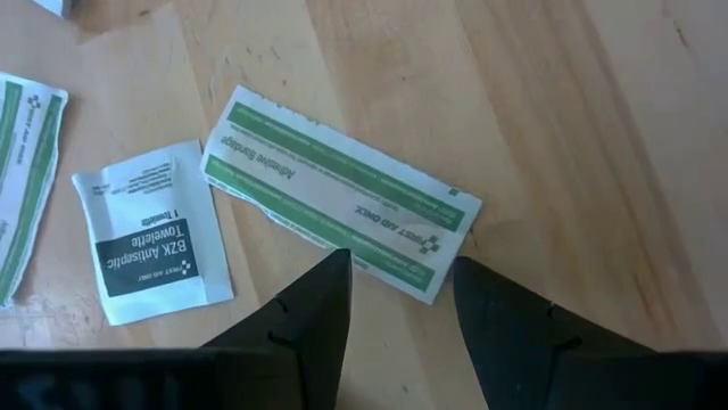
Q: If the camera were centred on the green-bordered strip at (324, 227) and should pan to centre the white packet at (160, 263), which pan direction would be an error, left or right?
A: right
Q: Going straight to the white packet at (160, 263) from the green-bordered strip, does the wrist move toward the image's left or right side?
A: left
